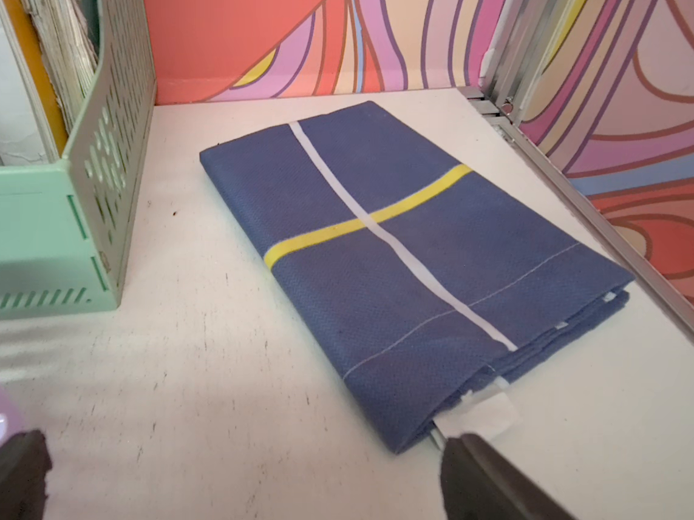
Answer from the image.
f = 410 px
range to the spot at pixel (554, 415) (millimeters): 217
farther item, the spot at pixel (301, 108) vs the spot at pixel (78, 99): spot at pixel (301, 108)
lens-to-spot at pixel (436, 327) distance (millimeters): 218
the spot at pixel (101, 88) / the spot at pixel (141, 207) distance (millimeters): 81
the spot at pixel (101, 88) vs the spot at pixel (176, 168) farther: spot at pixel (176, 168)
distance camera to the spot at pixel (141, 207) (millimeters): 256
